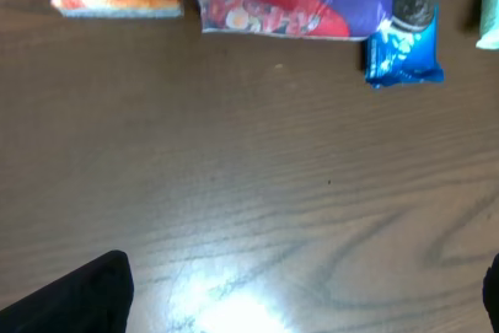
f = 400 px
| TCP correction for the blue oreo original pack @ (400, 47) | 7 cm right, then 0 cm up. |
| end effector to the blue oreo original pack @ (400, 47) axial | 21 cm. |
